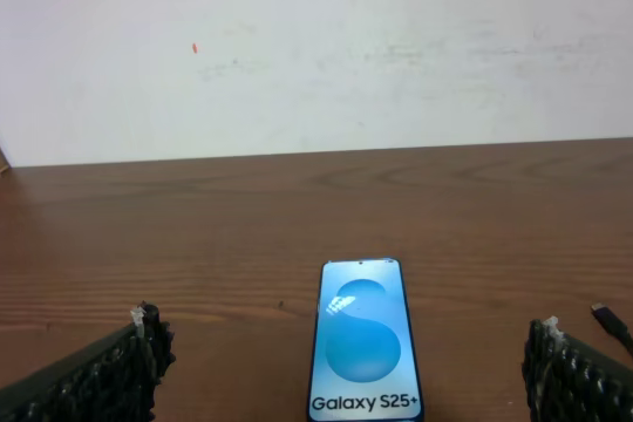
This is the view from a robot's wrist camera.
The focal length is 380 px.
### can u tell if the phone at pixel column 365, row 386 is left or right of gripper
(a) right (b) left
(a) right

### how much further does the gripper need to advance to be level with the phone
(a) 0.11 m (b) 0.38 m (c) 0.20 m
(a) 0.11 m

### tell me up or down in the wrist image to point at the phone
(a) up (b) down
(b) down

